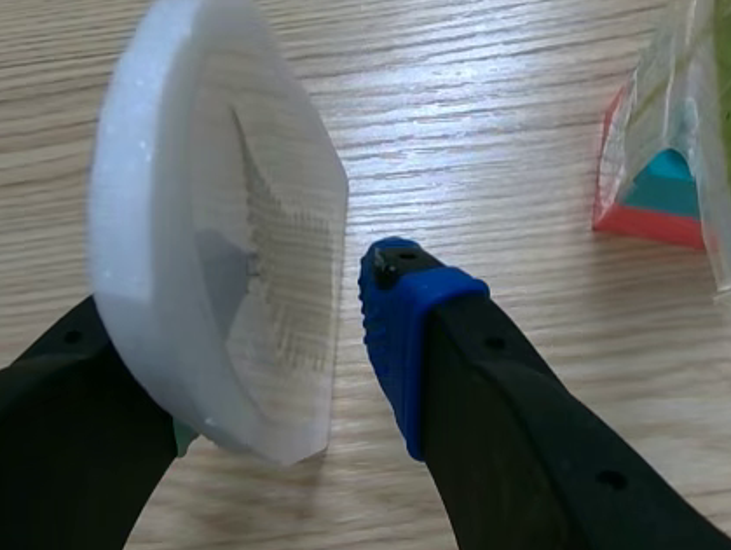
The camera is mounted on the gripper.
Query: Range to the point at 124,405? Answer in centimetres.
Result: 9.2 centimetres
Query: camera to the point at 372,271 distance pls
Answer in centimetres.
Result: 12.0 centimetres
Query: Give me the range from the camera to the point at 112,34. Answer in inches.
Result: 7.2 inches
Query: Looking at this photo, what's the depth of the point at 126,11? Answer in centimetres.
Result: 18.4 centimetres
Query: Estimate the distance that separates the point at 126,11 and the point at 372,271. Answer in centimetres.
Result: 11.7 centimetres
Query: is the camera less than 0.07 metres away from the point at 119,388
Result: nope
